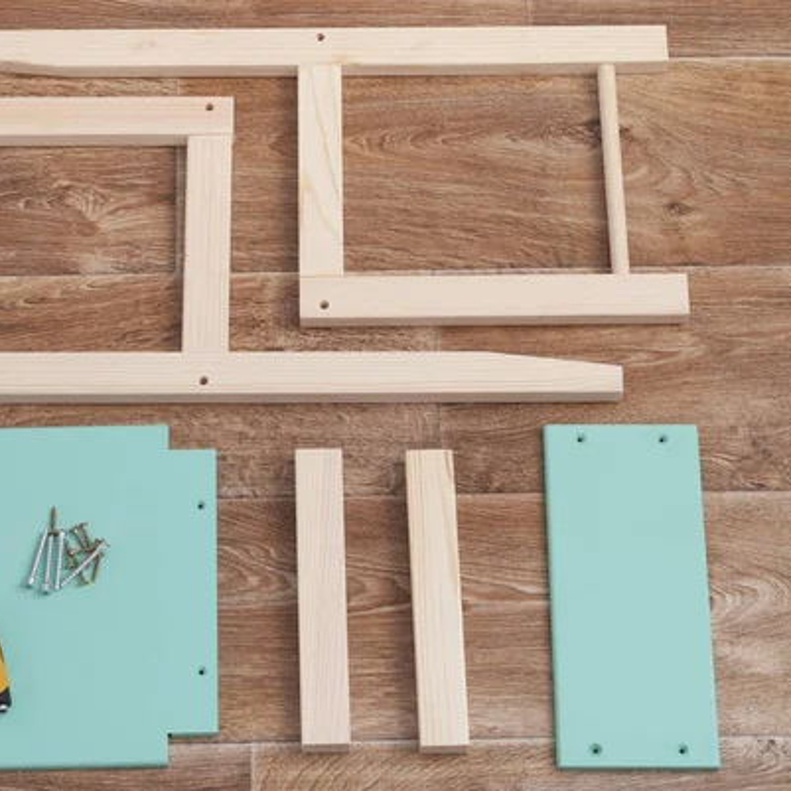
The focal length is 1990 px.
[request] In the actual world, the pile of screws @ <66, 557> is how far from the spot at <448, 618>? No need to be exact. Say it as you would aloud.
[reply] Twenty-nine centimetres.
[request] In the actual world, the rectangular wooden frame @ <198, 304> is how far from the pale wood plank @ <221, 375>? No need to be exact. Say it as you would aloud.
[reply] Six centimetres.
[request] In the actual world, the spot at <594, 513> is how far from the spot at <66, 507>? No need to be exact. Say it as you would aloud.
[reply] Forty centimetres.
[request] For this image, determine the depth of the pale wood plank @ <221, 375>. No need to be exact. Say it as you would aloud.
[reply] One hundred fifty-three centimetres.
